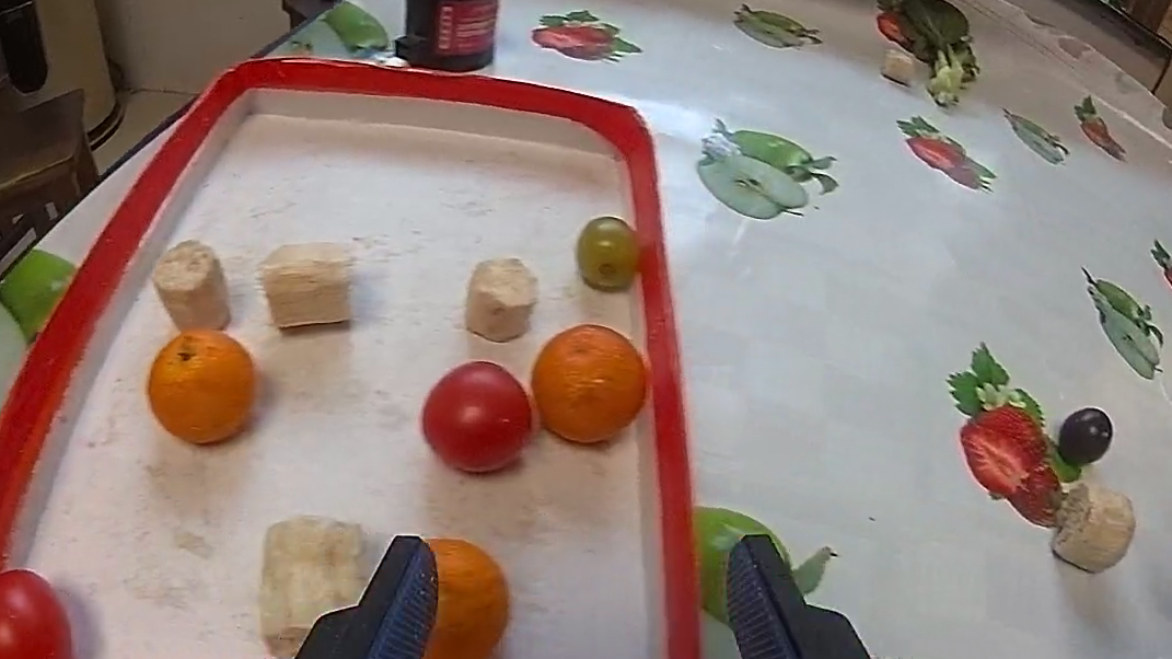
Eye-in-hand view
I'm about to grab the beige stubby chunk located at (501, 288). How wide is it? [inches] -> It's about 1.0 inches across.
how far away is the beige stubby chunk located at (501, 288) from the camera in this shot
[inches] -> Around 9.0 inches.
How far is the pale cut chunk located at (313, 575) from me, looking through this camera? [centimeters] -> 14.9 centimeters, roughly.
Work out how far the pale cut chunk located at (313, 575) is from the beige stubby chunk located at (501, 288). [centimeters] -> Close to 11.8 centimeters.
